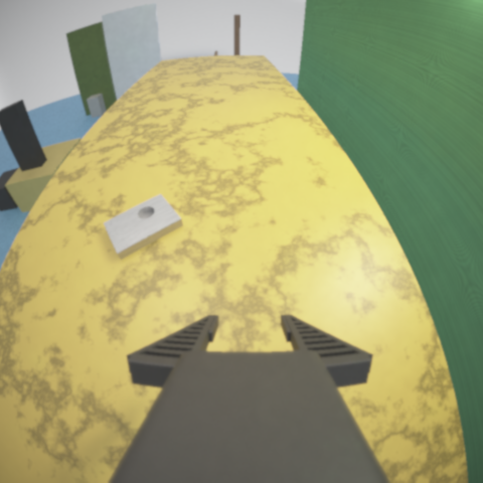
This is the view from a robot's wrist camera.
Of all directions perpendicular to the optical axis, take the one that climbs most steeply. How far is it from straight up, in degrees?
50°
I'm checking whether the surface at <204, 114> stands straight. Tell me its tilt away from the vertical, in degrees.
90°
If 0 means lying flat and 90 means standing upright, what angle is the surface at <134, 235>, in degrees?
1°
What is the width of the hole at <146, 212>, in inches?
0.8 inches
